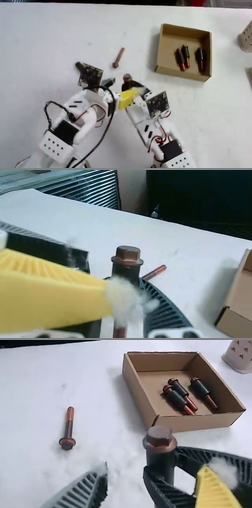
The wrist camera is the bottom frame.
Query: how wide the cardboard box near (x=194, y=420) is? A rough figure will do.
Result: Around 166 millimeters
